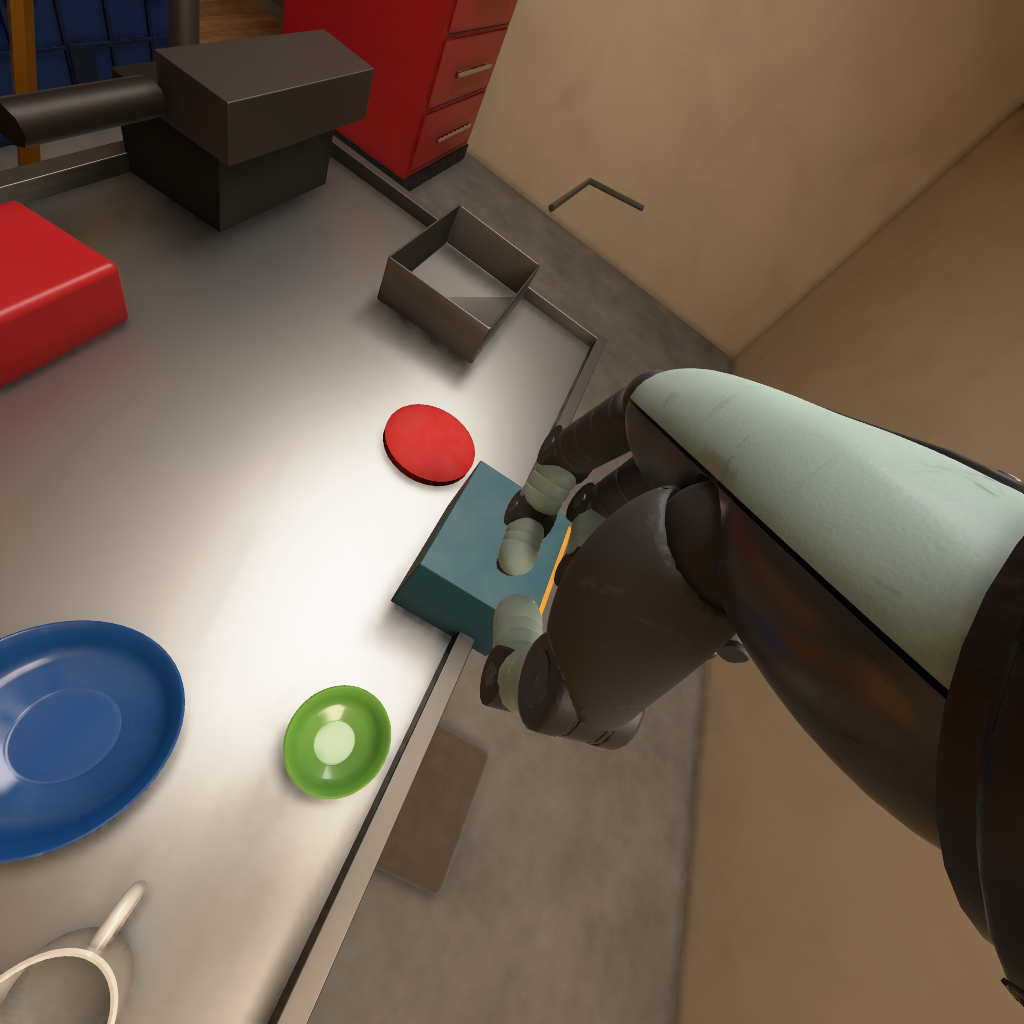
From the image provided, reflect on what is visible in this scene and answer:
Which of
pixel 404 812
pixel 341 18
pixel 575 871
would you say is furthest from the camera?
pixel 341 18

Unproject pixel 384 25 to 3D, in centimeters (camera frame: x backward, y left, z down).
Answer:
(-205.9, 55.6, -212.1)

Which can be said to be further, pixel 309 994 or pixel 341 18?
pixel 341 18

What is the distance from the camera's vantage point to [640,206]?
5.474 ft

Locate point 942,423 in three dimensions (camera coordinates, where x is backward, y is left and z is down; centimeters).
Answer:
(-162.4, -148.0, -30.4)

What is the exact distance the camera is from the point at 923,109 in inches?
92.58

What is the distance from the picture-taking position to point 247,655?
0.52 metres

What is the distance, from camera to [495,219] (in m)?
2.91

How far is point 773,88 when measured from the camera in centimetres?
247.4

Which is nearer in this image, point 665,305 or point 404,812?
point 404,812

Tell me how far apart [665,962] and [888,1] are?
392.7 centimetres

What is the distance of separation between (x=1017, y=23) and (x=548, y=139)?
7.191ft

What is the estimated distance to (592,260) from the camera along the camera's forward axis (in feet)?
10.67

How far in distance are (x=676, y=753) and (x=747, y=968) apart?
574 millimetres

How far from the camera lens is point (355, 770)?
502mm

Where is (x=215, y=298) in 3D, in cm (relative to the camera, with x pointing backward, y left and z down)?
(-71.6, 45.0, -32.4)

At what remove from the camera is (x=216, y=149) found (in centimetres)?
64.9

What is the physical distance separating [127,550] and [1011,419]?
214.9 cm

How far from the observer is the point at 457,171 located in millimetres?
2979

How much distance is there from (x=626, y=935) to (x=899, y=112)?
375.9cm

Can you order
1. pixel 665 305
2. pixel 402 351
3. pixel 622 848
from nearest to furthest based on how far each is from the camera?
pixel 402 351, pixel 622 848, pixel 665 305

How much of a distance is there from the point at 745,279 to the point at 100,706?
3743 mm

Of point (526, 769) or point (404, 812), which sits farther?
point (526, 769)
